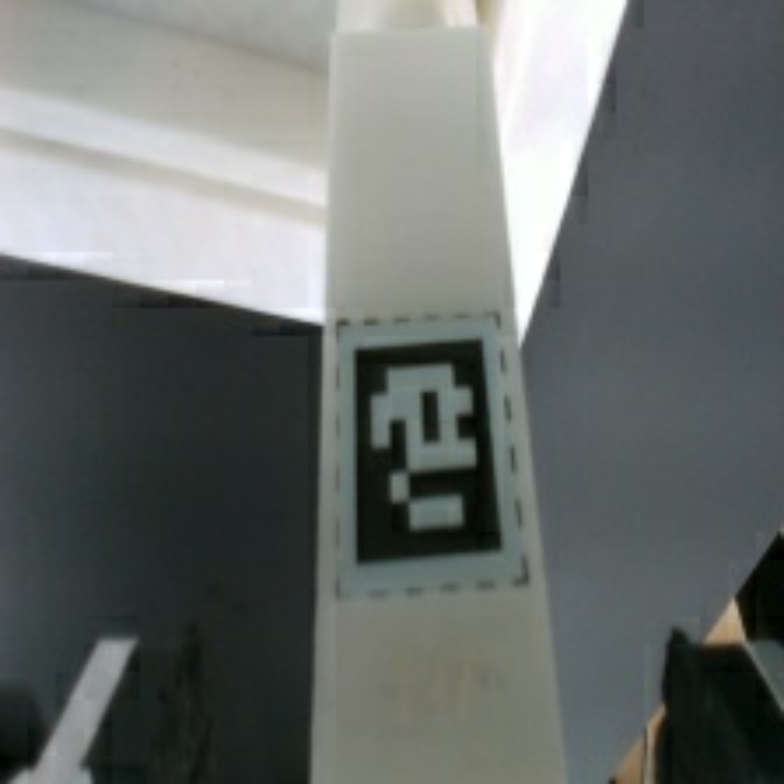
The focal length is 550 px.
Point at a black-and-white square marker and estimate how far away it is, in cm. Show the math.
Pixel: (428, 488)
Edge pixels: (339, 461), (510, 449)
Size in the image = √((510 − 339)² + (461 − 449)²) = 171 px
True size ≈ 2.5 cm
Depth = focal length × true size ÷ size in the image = 550 × 2.5 ÷ 171 = 8.0 cm
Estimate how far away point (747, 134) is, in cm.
17.2
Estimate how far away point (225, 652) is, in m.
0.299
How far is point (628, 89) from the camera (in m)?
0.164
